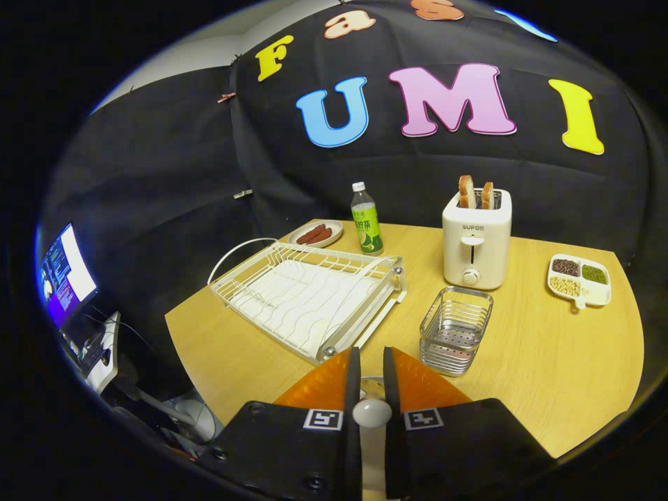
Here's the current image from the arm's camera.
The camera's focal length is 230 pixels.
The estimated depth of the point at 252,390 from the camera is 295 mm.
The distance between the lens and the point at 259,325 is 417 mm.
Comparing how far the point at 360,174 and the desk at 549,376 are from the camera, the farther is the point at 360,174.
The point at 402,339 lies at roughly 323 mm from the camera.
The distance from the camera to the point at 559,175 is 360 mm.
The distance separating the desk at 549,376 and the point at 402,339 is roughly 246 mm.
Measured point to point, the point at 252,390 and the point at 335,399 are 326 mm apart.
